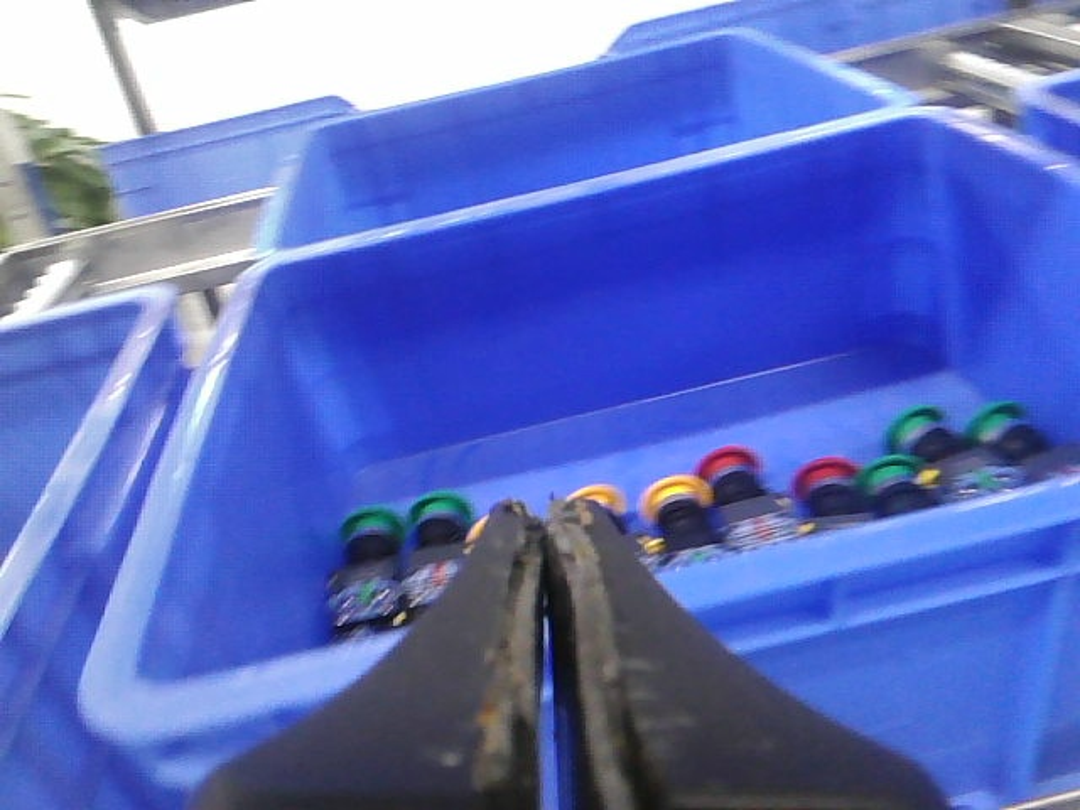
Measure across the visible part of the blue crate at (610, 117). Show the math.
True size ≈ 42.1 cm
Edges: (281, 192), (836, 64)
Apparent size = √((836 − 281)² + (192 − 64)²) = 570 px
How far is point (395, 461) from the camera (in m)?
0.562
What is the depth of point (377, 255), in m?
0.489
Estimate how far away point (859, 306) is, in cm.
55.3
